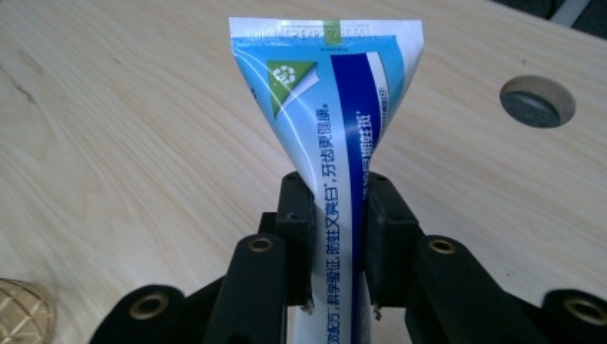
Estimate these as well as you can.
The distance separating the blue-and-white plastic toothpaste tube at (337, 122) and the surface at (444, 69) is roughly 0.212m.
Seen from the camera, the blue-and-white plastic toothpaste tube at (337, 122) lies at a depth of 0.080m.
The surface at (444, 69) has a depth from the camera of 0.250m.
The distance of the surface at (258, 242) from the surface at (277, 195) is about 0.150m.
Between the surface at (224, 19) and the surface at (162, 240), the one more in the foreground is the surface at (162, 240).
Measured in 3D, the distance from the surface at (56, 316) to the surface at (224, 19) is 0.282m.
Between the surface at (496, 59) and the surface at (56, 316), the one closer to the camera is the surface at (56, 316).
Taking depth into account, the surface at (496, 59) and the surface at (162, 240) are 0.289m apart.
